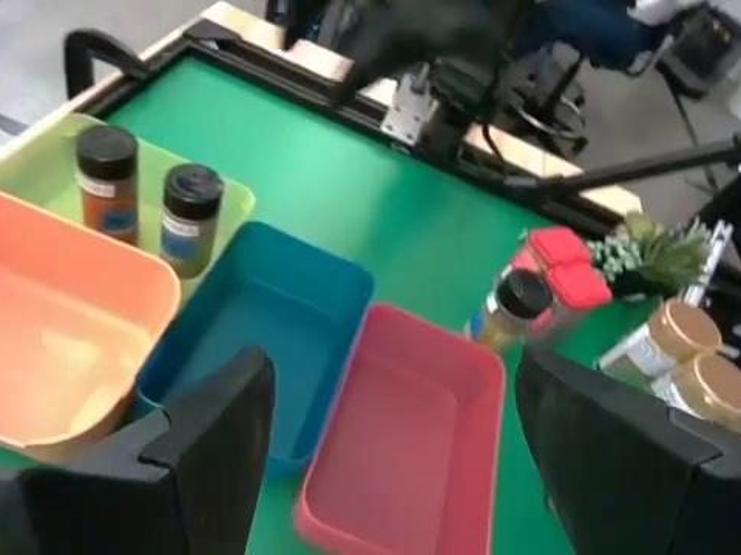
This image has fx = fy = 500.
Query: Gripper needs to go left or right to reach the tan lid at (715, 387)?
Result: right
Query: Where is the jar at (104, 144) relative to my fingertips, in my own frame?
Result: left: 19.6 centimeters; up: 2.6 centimeters; forward: 29.3 centimeters
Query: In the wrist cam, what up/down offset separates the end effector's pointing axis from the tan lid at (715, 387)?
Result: down: 16.9 centimeters
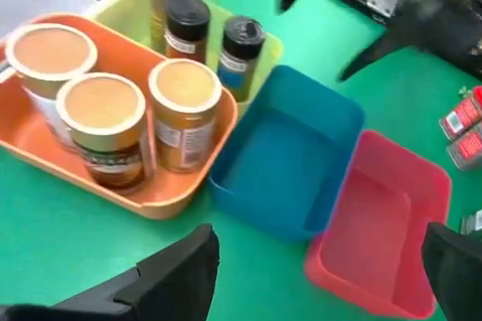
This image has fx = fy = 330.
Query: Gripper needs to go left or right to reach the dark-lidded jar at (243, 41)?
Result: left
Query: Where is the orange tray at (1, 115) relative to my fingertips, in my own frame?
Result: left: 27.6 centimeters; up: 1.5 centimeters; forward: 20.3 centimeters
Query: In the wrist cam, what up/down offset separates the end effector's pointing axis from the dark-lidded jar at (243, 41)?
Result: up: 8.0 centimeters
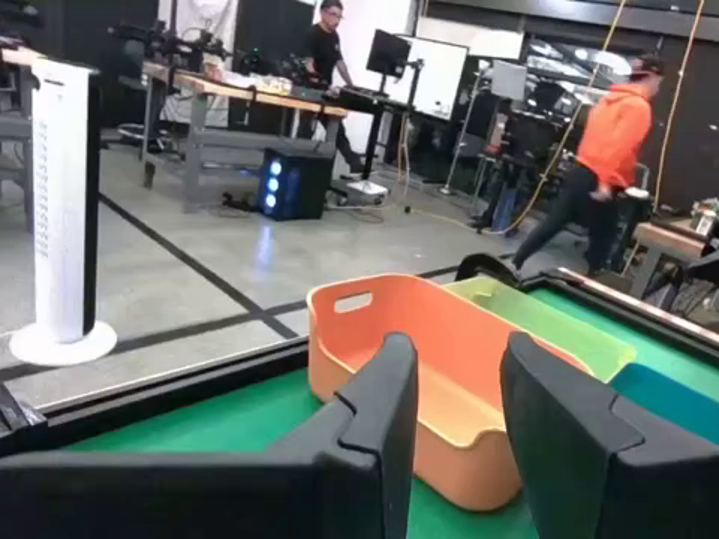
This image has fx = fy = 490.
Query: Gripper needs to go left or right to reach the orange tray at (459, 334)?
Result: right
